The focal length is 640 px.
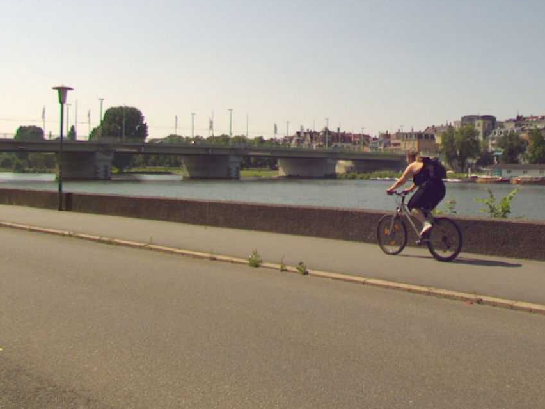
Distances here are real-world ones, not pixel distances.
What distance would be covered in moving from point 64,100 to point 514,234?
1645 centimetres

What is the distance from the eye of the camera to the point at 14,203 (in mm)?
25063

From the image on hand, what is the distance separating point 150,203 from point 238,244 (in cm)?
591

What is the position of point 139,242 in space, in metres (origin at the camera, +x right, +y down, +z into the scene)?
(-2.64, 0.73, 13.58)

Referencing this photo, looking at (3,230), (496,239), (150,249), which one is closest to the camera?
(496,239)

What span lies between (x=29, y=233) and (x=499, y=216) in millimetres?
11671

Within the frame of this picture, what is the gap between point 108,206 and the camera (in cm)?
1969

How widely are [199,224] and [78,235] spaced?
2778 mm

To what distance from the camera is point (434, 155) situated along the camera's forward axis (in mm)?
9598

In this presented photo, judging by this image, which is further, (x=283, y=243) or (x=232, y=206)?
(x=232, y=206)

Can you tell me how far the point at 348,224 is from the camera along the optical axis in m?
12.4

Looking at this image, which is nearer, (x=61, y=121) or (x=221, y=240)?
(x=221, y=240)

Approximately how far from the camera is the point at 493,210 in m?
10.9

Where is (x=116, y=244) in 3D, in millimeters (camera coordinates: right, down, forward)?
(-3118, 755, 13720)

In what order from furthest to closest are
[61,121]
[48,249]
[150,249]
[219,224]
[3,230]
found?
[61,121]
[3,230]
[219,224]
[48,249]
[150,249]

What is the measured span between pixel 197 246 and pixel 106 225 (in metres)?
6.63

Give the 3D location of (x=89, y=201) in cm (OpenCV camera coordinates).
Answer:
(-550, -14, 2062)

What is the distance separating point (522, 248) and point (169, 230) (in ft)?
31.3

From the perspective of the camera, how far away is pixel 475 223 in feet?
30.6

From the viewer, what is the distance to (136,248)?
43.1 ft

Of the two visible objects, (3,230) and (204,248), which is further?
(3,230)

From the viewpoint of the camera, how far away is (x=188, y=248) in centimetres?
1264

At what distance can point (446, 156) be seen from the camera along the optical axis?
31.2 feet
